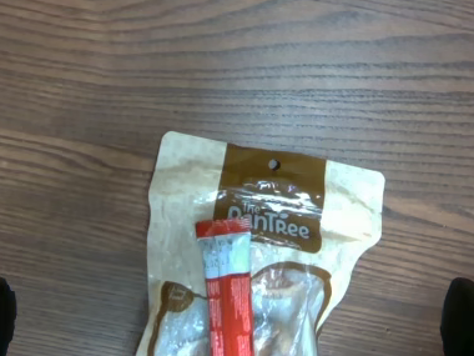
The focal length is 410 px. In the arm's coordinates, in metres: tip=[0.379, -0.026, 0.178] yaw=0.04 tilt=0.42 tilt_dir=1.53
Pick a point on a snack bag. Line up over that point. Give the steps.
Snack bag: at (306, 199)
Going straight down, the gripper lands at: (212, 201)
Error right in the image: about 0.061 m
Error up in the image: about 0.001 m
Image right, in the arm's axes = (cos(yaw), sin(yaw)) = (cos(0.04), sin(0.04)) = (0.999, 0.040)
Image up, in the arm's axes = (-sin(yaw), cos(yaw)) = (-0.040, 0.999)
Move = error right * image right + error up * image up = 0.061 * (0.999, 0.040) + 0.001 * (-0.040, 0.999) = (0.061, 0.003) m
New position = tip + move = (0.379, -0.026) + (0.061, 0.003) = (0.440, -0.023) m
Length of the move = sqrt(0.061^2 + 0.003^2) = 0.061 m
Lined up before moving (within 0.02 m)? 0.061 >= 0.02, so no
